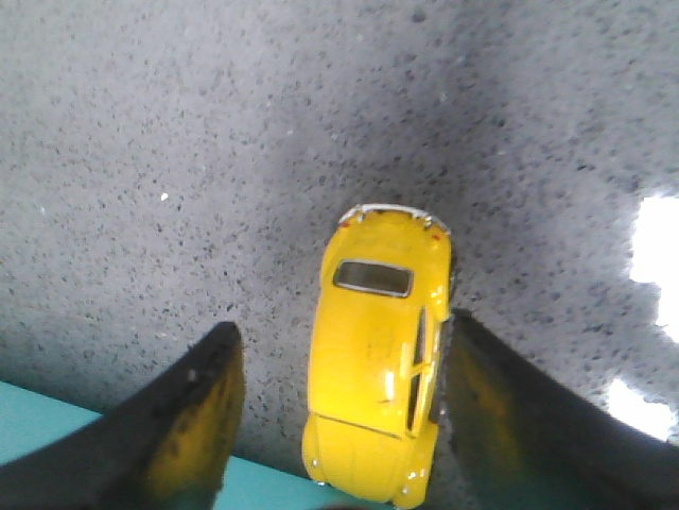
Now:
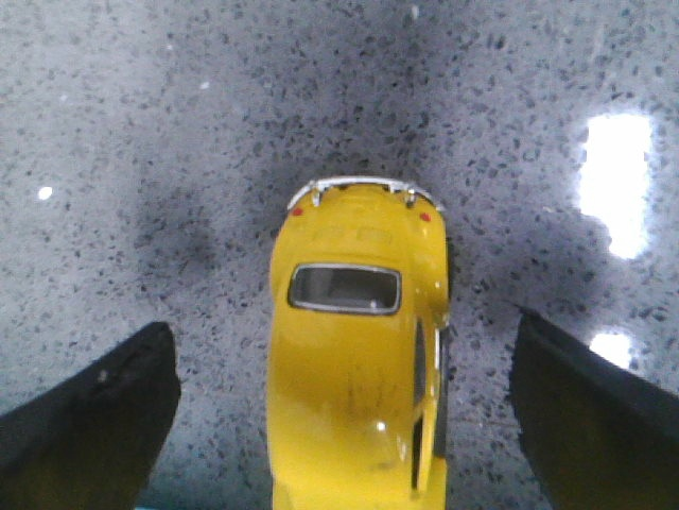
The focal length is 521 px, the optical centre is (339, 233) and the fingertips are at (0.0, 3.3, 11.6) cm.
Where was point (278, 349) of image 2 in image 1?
[322, 310]
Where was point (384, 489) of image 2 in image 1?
[385, 420]
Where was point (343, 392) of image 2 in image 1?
[364, 346]
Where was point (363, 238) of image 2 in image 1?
[390, 246]
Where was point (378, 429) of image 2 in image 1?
[385, 375]
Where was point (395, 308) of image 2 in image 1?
[406, 294]
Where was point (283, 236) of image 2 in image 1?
[334, 240]
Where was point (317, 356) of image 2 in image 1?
[348, 320]
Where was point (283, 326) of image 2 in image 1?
[327, 298]
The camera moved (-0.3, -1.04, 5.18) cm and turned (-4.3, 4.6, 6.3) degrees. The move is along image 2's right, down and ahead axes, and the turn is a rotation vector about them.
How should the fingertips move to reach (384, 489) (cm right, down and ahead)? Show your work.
Match in image 1: (385, 420)
Lens distortion: small
With the camera's turn undone = (385, 420) rotated by (4.3, -4.6, -6.3) degrees = (360, 372)
Parallax in y = 372 − 489 = -117 px
Pixels from centre = 372 − 233 = 139 px
Depth = (focal length × move down − pixels from centre × move ahead) ÷ parallax = (521 × (-1.04) − 139 × 5.18) ÷ (-117) = (-541.84 − 720.02) ÷ (-117) = -1261.86 ÷ (-117) = 10.8 cm
Right of the camera = (x − centre x) × depth ÷ focal length = (384 − 339) × 10.8 ÷ 521 = 0.9 cm
Down from the camera = (y − centre y) × depth ÷ focal length = (489 − 233) × 10.8 ÷ 521 = 5.3 cm
Offset = (right, down, depth) − fingertips = (0.9, 5.3, 10.8) − (0.0, 3.3, 11.6) = (0.9, 2.0, -0.8) cm
Between the fingers? maybe
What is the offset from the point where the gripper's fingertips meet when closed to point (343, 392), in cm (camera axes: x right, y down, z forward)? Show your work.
Match in image 1: (364, 346)
Lens distortion: small
With the camera's turn undone = (364, 346) rotated by (4.3, -4.6, -6.3) degrees = (332, 304)
Parallax in y = 304 − 392 = -88 px
Pixels from centre = 304 − 233 = 71 px
Depth = (focal length × move down − pixels from centre × move ahead) ÷ parallax = (521 × (-1.04) − 71 × 5.18) ÷ (-88) = (-541.84 − 367.78) ÷ (-88) = -909.62 ÷ (-88) = 10.3 cm
Right of the camera = (x − centre x) × depth ÷ focal length = (343 − 339) × 10.3 ÷ 521 = 0.1 cm
Down from the camera = (y − centre y) × depth ÷ focal length = (392 − 233) × 10.3 ÷ 521 = 3.1 cm
Offset = (right, down, depth) − fingertips = (0.1, 3.1, 10.3) − (0.0, 3.3, 11.6) = (0.1, -0.2, -1.3) cm
Between the fingers? yes
